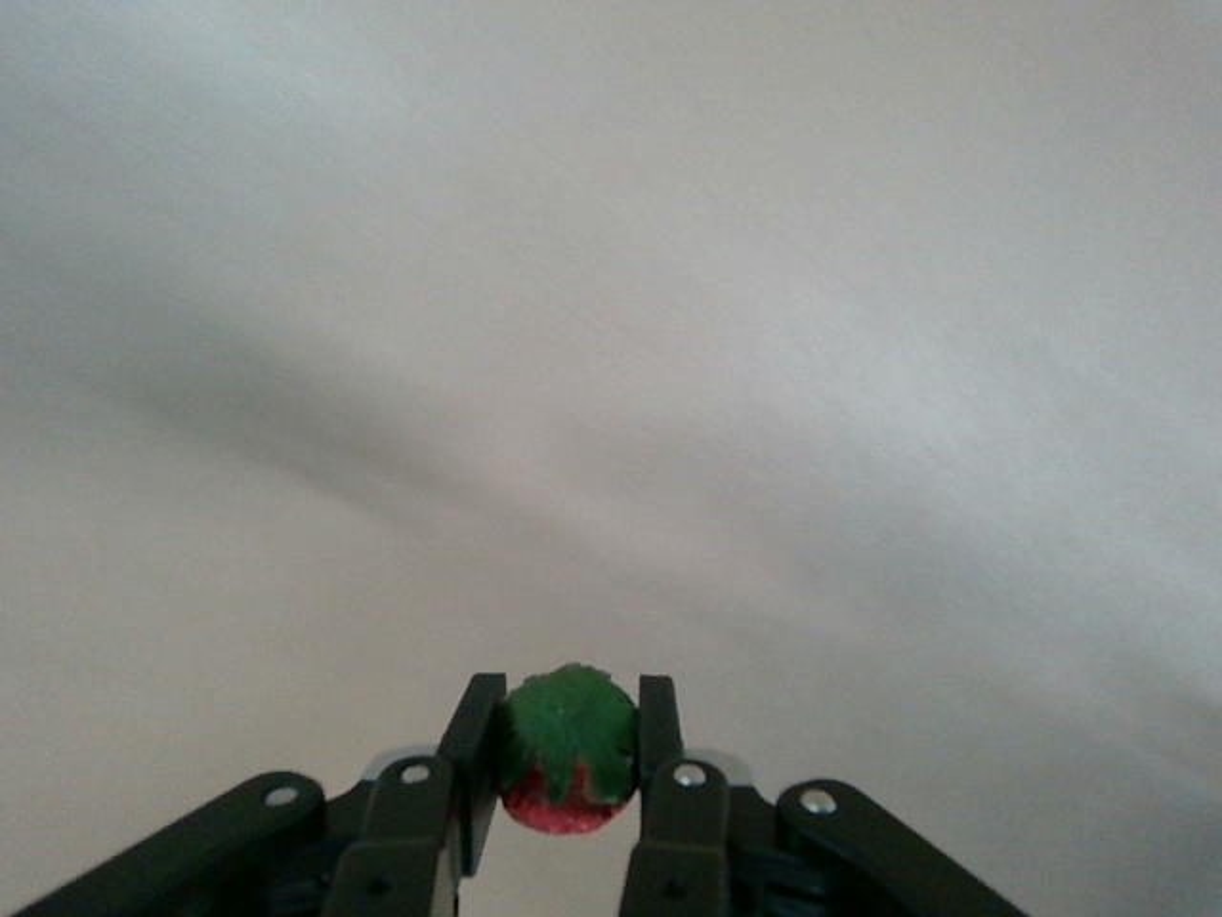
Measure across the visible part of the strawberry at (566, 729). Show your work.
Actual size ≈ 3.2 cm
Edge pixels: (566, 665), (566, 833)
Size in pixels = 833 - 665 = 168 px
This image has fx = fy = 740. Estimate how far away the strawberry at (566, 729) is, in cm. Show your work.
Distance = focal length * actual size / size in pixels = 740 * 3.2 / 168 = 14.1 cm
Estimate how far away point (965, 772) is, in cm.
36.0
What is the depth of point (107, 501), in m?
0.29
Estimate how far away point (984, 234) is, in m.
0.29
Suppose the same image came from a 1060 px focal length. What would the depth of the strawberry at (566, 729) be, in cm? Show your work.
Distance = focal length * actual size / size in pixels = 1060 * 3.2 / 168 = 20.2 cm
